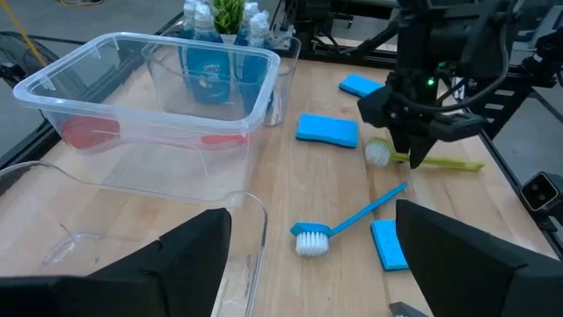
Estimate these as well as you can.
What's the distance between the yellow-green brush at <382, 153> and the blue sponge at <335, 131>? A rough figure will do. Answer in a sentence.
Answer:
The estimated distance from the blue sponge at <335, 131> to the yellow-green brush at <382, 153> is 9 cm.
I need to know which is nearer the camera, the yellow-green brush at <382, 153> or the red brush at <94, 135>. Answer in a sentence.
Answer:
Of the yellow-green brush at <382, 153> and the red brush at <94, 135>, the shallower in depth is the red brush.
If you measured the blue sponge at <335, 131> with a tape, what would you get along its longest side? A rough figure will do. Answer in a sentence.
Answer:
The real-world length of the blue sponge at <335, 131> comes to approximately 10 cm.
